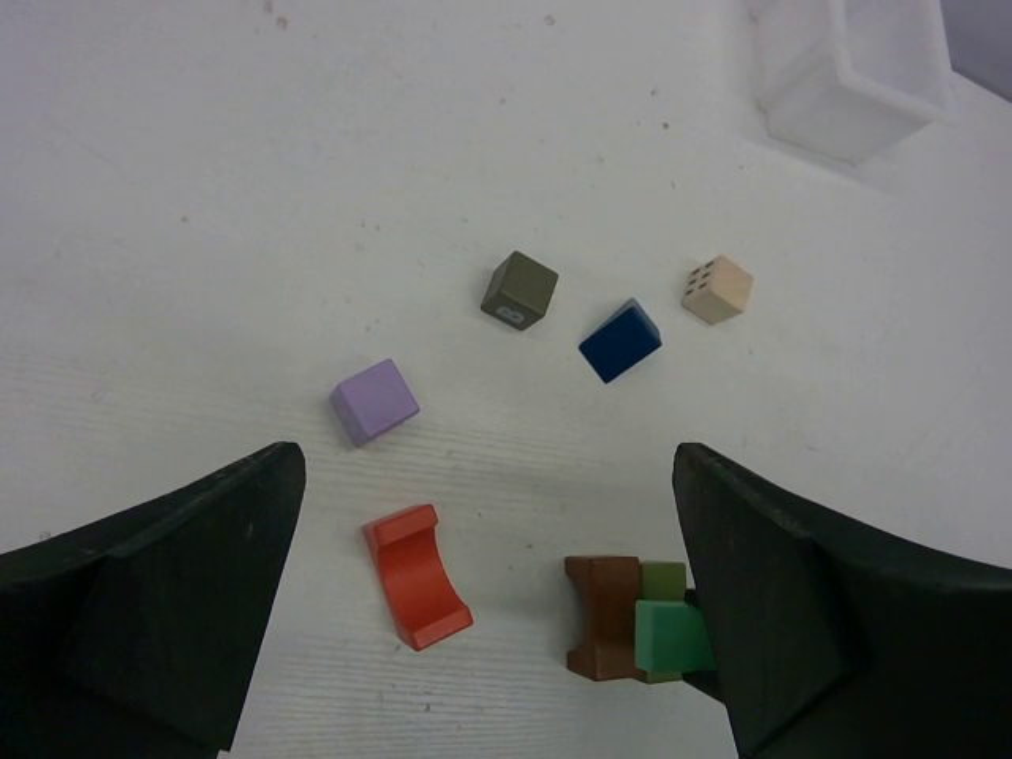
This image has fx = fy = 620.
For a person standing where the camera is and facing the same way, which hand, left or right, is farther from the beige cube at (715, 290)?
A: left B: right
A
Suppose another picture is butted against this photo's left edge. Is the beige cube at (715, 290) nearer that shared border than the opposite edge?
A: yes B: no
B
